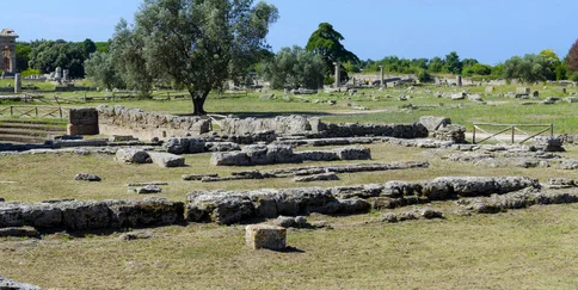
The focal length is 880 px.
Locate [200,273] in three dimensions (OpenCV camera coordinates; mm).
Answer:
(-1272, 1844, 12623)

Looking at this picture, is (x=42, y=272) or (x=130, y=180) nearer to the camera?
(x=42, y=272)

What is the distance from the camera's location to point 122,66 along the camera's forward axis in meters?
51.4

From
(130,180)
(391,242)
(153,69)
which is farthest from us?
(153,69)

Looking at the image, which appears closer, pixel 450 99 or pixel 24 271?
pixel 24 271

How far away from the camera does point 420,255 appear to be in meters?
14.1

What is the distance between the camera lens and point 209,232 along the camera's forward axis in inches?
605

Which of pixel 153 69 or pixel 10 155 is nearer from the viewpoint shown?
pixel 10 155

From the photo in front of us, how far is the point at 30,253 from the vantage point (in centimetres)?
1337

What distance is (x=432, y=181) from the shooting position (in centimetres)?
1910

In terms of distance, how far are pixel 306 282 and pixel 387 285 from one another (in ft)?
3.71

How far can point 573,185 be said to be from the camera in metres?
21.0

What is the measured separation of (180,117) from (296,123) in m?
5.76

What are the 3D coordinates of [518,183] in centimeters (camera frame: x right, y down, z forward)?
(522, 87, 2006)

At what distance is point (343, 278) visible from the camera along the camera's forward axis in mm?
12635

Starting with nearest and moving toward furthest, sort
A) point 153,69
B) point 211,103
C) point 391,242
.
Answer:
point 391,242
point 153,69
point 211,103

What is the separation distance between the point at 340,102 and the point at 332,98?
3921mm

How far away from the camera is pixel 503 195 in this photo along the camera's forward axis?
1922cm

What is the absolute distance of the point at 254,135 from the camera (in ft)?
108

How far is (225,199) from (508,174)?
32.6 ft

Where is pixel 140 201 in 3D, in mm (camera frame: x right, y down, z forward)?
(-2693, 1017, 15981)

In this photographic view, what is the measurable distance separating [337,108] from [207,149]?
28.7 m

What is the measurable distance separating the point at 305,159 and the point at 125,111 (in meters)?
17.4
